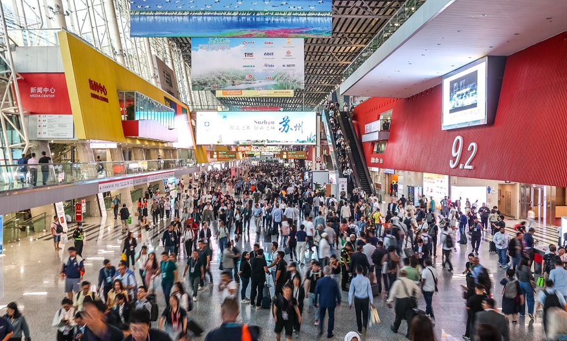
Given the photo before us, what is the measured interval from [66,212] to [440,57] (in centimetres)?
1966

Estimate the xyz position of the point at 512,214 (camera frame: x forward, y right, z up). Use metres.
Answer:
(23.46, 11.94, -2.34)

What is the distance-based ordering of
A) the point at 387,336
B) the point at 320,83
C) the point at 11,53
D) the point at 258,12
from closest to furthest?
the point at 387,336
the point at 258,12
the point at 11,53
the point at 320,83

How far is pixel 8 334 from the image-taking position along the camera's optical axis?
4800mm

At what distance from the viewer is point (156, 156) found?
36.4m

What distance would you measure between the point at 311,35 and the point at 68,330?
8.36 metres

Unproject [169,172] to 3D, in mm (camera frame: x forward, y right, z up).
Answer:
(27182, -7379, -107)

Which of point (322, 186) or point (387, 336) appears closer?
point (387, 336)

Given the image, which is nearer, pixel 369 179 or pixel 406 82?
pixel 406 82

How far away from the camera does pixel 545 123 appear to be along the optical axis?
43.1ft

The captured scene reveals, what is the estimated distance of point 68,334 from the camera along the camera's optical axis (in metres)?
5.08

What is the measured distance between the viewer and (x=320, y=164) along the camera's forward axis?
36.3m

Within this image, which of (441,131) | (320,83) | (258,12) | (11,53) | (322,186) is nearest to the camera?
(258,12)

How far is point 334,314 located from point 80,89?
1483cm

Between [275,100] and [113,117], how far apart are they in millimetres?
29462

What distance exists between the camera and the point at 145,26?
32.2ft

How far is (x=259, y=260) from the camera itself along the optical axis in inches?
313

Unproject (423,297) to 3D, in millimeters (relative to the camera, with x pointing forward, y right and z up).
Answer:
(9054, 2873, -2635)

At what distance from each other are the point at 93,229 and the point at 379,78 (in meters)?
15.0

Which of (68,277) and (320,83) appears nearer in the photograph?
(68,277)

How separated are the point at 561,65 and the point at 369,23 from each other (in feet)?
71.0

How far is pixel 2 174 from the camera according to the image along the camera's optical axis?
33.5ft

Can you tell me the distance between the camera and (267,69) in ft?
38.3
